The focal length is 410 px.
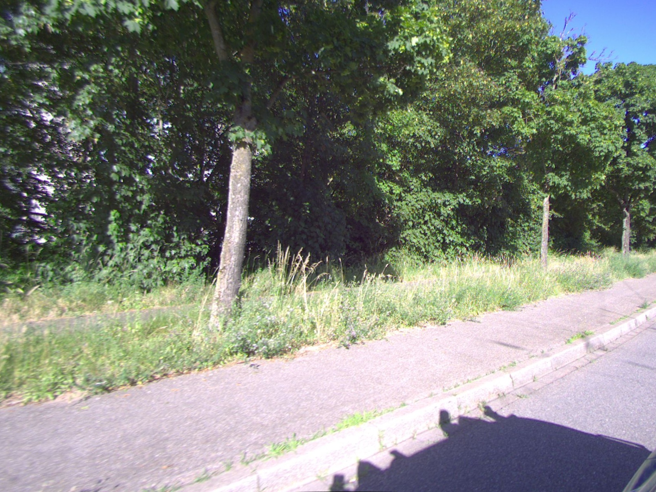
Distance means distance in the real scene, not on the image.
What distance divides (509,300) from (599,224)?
1302 inches

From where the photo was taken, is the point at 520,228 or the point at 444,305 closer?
the point at 444,305

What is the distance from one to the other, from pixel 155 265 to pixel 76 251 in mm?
1458

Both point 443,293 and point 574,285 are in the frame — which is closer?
point 443,293

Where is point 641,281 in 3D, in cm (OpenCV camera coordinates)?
(1109, 120, 1385)

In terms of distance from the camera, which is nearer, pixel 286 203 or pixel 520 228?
pixel 286 203

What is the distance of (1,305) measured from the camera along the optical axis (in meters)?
6.11

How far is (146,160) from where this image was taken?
974cm

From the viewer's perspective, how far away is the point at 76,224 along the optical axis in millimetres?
8391

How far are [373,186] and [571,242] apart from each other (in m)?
21.1

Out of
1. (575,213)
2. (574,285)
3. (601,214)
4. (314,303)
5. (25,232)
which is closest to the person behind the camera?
(314,303)

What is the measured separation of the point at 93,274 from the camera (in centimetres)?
849

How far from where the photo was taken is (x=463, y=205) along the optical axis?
16.6 meters

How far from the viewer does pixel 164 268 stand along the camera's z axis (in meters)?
8.91

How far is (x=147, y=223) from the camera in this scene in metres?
9.05

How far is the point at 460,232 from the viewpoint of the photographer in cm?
1682

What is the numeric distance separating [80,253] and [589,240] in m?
33.9

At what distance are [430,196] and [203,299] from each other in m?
11.3

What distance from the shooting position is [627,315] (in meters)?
7.41

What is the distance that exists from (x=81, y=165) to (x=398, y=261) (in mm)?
10218

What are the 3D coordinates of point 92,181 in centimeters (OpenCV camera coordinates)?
(-491, -129, 875)

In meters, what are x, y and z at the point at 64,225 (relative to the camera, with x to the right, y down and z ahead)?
(-5.27, -0.40, 8.42)

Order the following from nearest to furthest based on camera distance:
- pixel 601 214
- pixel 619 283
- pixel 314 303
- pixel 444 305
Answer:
pixel 314 303, pixel 444 305, pixel 619 283, pixel 601 214
